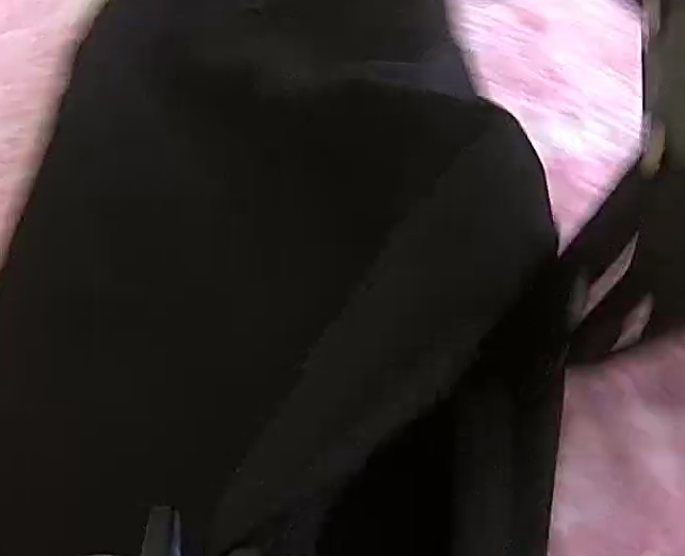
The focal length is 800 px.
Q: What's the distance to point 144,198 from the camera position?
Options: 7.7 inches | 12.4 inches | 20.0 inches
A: 12.4 inches
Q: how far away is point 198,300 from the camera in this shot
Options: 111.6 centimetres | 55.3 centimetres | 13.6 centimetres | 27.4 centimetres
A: 27.4 centimetres
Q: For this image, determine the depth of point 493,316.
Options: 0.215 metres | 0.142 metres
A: 0.215 metres
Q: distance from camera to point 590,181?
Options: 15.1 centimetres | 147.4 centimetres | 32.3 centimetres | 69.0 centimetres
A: 32.3 centimetres
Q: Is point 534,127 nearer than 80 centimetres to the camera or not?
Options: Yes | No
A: Yes
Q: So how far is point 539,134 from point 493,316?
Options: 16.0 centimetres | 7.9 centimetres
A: 16.0 centimetres
